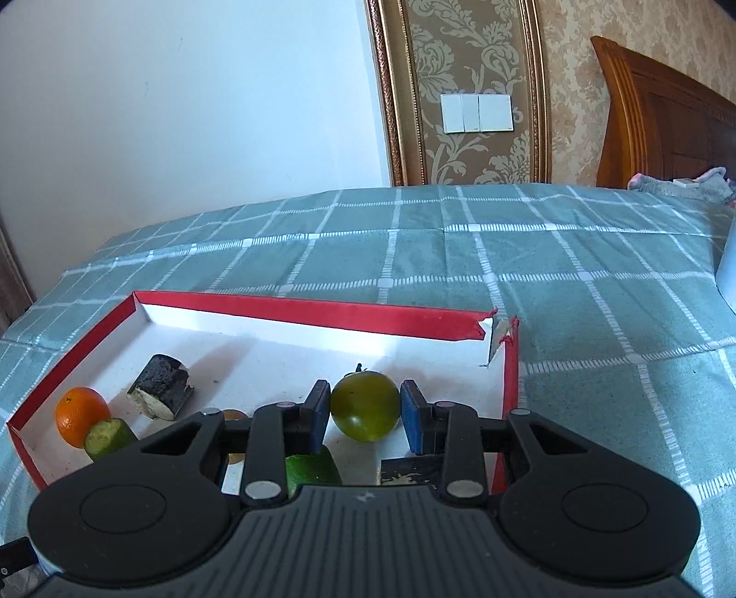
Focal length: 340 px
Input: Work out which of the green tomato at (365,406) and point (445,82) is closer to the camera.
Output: The green tomato at (365,406).
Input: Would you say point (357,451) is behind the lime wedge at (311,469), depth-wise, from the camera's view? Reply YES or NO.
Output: YES.
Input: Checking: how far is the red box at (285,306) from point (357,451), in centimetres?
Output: ~10.8 centimetres.
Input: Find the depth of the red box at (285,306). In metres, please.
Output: ~0.225 metres.
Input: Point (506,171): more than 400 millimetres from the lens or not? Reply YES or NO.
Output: YES.
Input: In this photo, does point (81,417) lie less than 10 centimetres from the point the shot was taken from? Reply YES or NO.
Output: NO.
